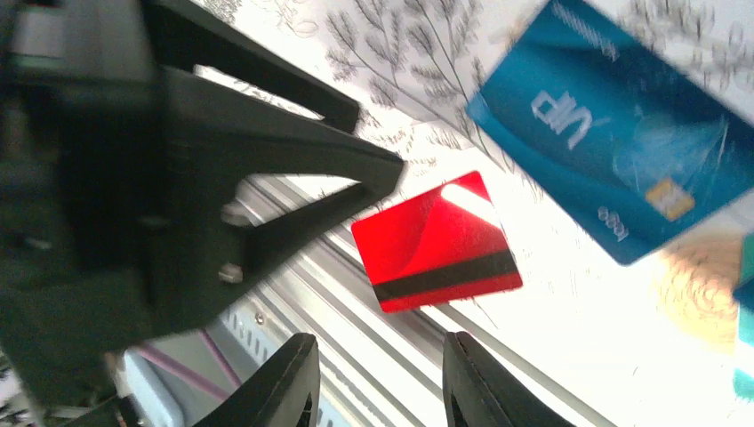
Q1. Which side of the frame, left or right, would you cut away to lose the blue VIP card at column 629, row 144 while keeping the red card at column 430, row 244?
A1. right

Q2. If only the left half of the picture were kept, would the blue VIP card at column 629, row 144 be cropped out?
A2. yes

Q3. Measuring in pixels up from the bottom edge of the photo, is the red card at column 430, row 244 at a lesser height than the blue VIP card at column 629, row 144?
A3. yes

